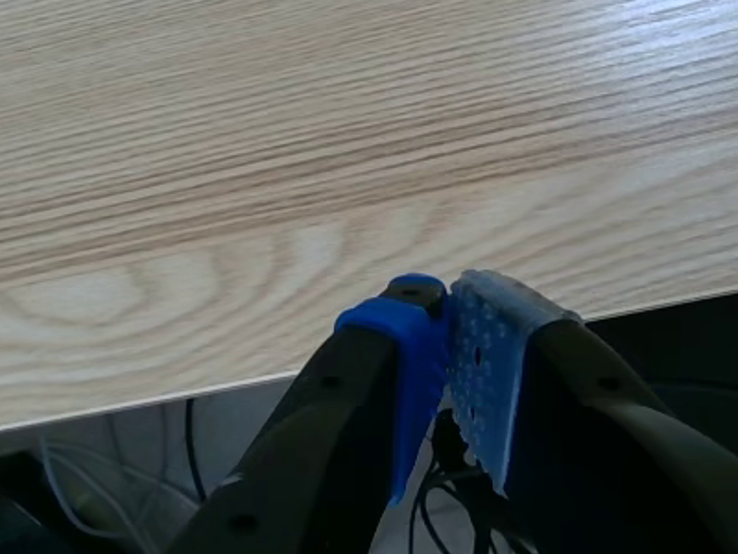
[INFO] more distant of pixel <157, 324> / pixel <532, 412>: Pixel <157, 324>.
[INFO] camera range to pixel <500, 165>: 0.171 meters.
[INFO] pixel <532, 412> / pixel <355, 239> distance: 0.083 meters.
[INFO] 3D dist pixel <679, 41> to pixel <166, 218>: 0.131 meters.
